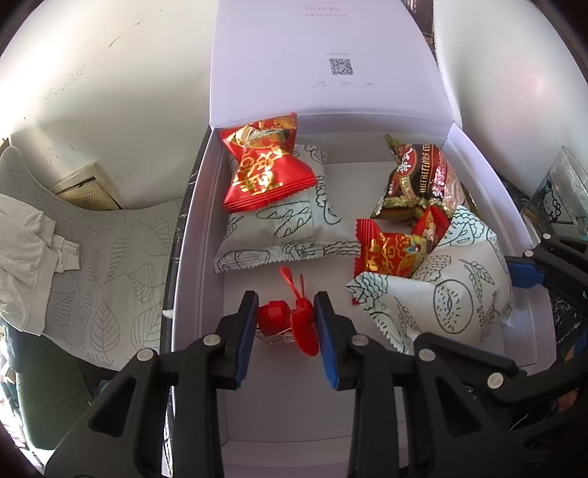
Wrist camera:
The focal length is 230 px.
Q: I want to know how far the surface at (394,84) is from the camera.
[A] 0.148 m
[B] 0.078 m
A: A
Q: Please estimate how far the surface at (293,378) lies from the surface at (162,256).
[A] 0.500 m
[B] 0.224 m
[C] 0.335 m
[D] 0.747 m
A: A
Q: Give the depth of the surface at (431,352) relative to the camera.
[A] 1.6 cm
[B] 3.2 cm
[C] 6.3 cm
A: C
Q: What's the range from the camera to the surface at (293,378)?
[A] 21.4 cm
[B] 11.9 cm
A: B
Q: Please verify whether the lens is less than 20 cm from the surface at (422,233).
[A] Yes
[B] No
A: A
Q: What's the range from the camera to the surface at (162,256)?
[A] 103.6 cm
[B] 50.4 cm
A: B
